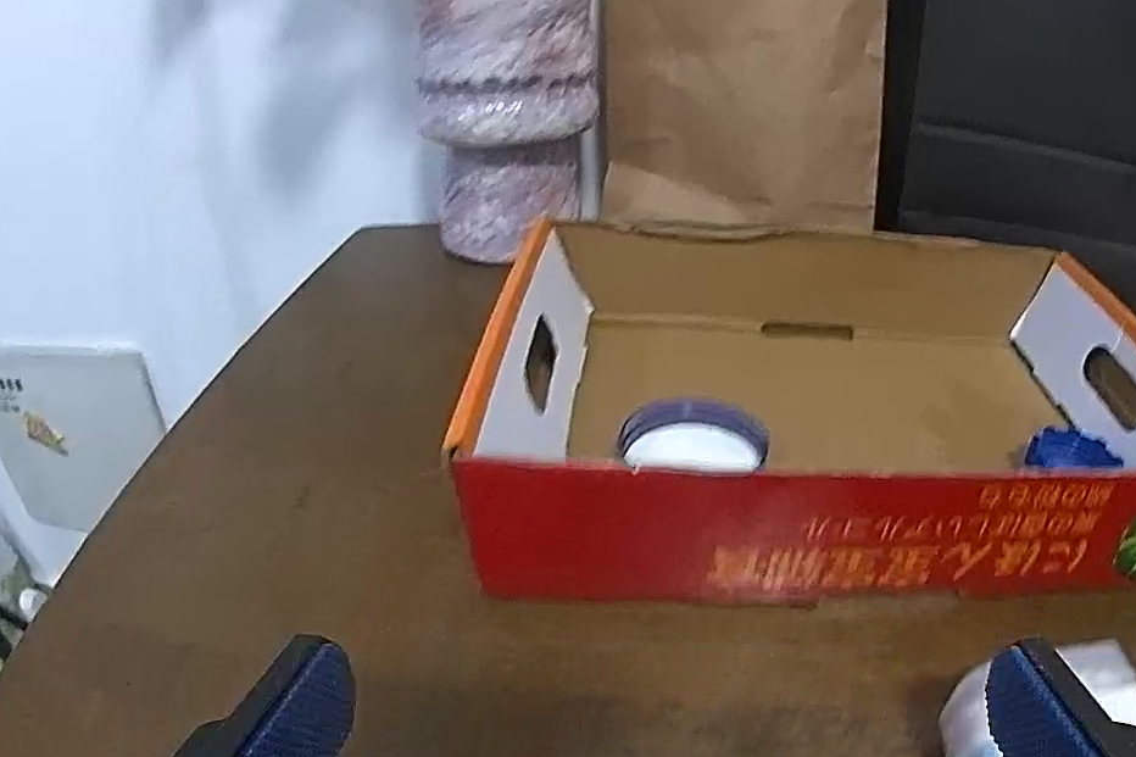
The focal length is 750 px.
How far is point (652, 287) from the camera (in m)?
0.442
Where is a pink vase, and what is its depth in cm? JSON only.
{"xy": [506, 51], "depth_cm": 42.8}
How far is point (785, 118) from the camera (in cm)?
49.6
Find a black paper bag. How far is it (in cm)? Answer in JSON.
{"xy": [1075, 18], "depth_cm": 40.3}
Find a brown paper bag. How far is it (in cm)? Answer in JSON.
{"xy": [744, 24], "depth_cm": 47.1}
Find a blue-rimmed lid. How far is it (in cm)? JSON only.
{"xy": [683, 432], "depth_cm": 35.6}
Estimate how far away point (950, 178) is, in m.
0.474
